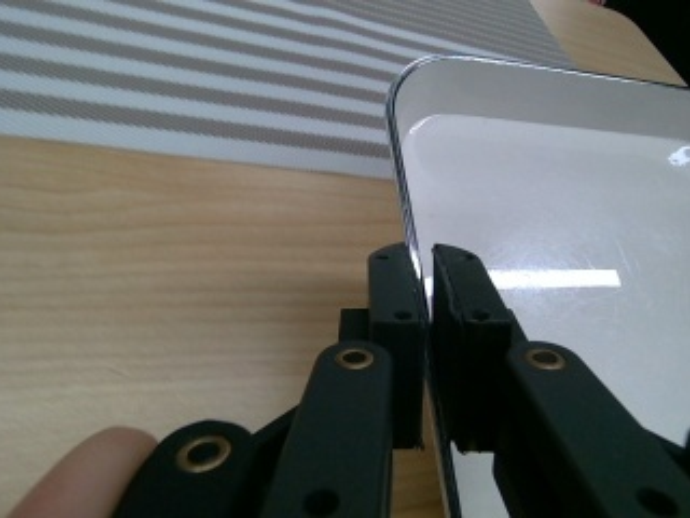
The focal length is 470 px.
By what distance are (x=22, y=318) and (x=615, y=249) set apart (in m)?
0.194

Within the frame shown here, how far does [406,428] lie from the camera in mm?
78

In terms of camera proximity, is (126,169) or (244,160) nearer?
(126,169)

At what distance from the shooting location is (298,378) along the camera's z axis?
6.38 inches

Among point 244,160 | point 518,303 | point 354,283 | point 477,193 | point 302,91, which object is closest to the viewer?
point 518,303

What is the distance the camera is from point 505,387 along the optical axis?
0.229ft

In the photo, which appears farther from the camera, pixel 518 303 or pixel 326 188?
pixel 326 188

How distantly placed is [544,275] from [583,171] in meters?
0.054

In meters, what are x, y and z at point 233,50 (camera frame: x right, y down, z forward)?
(-0.059, -0.112, 0.255)

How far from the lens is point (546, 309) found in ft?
0.444

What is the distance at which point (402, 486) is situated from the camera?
150mm

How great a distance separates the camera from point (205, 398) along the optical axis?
0.150 m

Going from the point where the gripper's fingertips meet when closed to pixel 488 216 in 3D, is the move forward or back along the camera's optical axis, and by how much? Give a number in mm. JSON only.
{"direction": "forward", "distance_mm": 42}

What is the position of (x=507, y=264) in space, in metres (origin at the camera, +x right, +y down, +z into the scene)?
(0.051, 0.002, 0.143)

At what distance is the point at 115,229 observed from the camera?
0.175 metres

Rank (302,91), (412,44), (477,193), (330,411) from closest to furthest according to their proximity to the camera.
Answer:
(330,411)
(477,193)
(302,91)
(412,44)

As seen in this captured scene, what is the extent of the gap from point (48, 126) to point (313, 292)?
12.3 centimetres

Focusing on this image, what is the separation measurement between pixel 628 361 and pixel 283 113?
7.40 inches

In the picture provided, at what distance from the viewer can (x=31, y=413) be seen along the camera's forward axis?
13.5 cm

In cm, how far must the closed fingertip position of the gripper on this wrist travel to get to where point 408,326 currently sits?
3.7

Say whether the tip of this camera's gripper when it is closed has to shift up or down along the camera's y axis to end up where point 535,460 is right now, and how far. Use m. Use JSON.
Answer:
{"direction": "down", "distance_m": 0.020}

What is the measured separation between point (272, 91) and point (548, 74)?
14.0 centimetres

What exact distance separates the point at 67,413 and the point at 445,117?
0.502 ft

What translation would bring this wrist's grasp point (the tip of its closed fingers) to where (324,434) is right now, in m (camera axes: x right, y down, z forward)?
(-0.021, 0.014, -0.056)

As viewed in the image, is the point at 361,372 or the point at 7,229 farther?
the point at 7,229

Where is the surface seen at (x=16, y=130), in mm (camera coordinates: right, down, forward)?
(-125, -49, 187)

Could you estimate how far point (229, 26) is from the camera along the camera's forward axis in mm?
267
